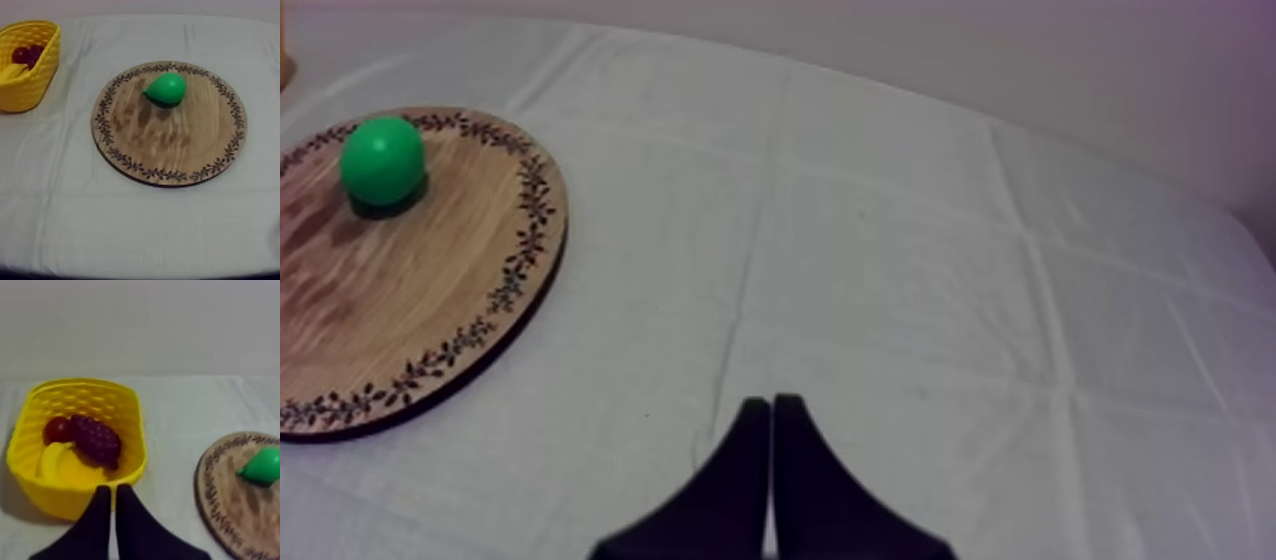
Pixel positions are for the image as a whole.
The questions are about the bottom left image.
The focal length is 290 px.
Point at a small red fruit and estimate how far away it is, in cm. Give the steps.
Location: (56, 429)
Edge pixels: (44, 432), (70, 428)
Size in pixels = √((70 - 44)² + (432 - 428)²) = 26 px
True size ≈ 4.7 cm
Distance from the camera = focal length × true size / size in pixels = 290 × 4.7 / 26 = 52.4 cm
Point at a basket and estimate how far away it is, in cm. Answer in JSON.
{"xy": [80, 496], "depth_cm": 35.1}
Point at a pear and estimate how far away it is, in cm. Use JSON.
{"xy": [263, 465], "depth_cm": 46.2}
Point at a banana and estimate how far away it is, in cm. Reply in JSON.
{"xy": [49, 461], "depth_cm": 46.7}
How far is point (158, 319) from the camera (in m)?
0.64
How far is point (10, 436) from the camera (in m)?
0.54
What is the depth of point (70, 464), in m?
0.49
